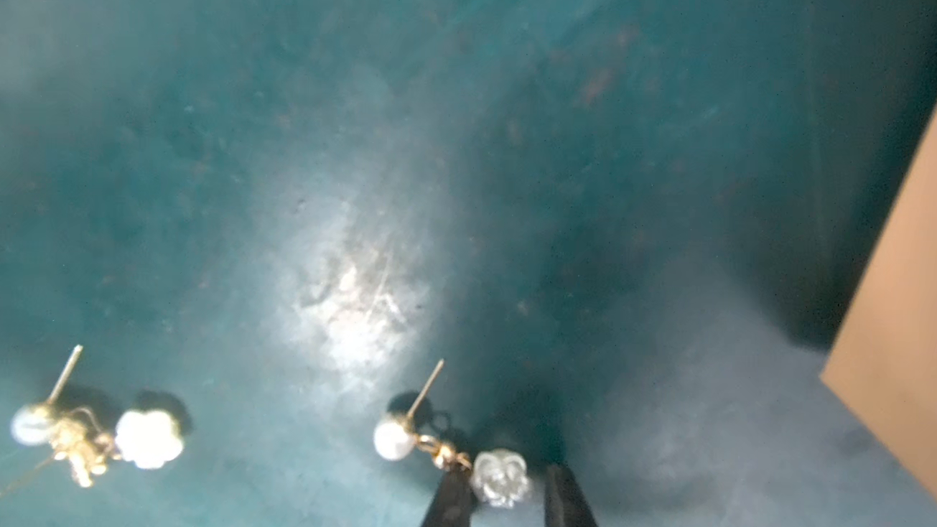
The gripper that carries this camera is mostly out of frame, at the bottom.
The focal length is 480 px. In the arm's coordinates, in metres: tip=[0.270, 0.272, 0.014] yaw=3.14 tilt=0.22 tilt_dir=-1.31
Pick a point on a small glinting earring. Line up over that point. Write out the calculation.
Small glinting earring: at (499, 478)
Where the gripper would land: (509, 497)
Gap right in the picture ~ -0.003 m
Gap up in the picture ~ 0.003 m
Picture right, in the arm's axes = (cos(yaw), sin(yaw)) = (cos(3.14), sin(3.14)) = (-1.000, 0.002)
Picture up, in the arm's axes = (-sin(yaw), cos(yaw)) = (-0.002, -1.000)
Move = gap right * picture right + gap up * picture up = -0.003 * (-1.000, 0.002) + 0.003 * (-0.002, -1.000) = (0.003, -0.003) m
Target = tip + move = (0.270, 0.272) + (0.003, -0.003) = (0.273, 0.269) m
Distance to move = sqrt(0.003**2 + (-0.003)**2) = 0.004 m
Lined up already (within 0.02 m)? 0.004 < 0.02, so yes
